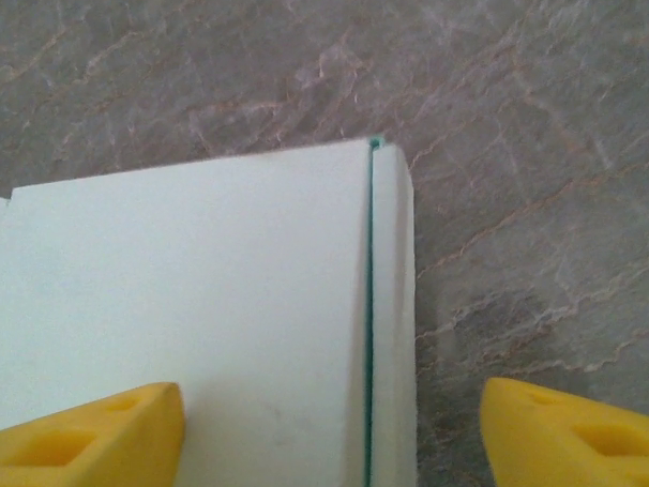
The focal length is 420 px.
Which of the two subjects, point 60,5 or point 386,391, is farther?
point 60,5

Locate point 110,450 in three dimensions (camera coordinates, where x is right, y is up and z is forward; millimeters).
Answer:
(-34, -32, 66)

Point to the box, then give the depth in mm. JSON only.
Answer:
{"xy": [197, 309], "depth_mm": 109}

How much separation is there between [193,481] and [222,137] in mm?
136

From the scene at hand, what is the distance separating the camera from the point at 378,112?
0.517 feet

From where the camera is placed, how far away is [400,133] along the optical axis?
15.3 centimetres

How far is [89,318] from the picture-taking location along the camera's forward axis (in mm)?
120

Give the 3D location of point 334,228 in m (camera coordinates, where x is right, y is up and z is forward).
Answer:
(0.003, 0.004, 0.105)

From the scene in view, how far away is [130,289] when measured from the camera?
4.68 inches

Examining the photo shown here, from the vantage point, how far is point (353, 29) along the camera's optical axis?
16.9 centimetres

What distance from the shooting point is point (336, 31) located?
0.564 feet

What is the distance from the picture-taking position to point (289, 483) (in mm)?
85

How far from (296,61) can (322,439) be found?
0.149 m

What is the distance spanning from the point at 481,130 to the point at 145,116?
156 millimetres

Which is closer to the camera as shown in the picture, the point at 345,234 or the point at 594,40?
the point at 345,234

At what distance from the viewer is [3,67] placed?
10.16 inches

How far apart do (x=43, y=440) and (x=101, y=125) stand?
0.184m

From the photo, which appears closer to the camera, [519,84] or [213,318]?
[213,318]
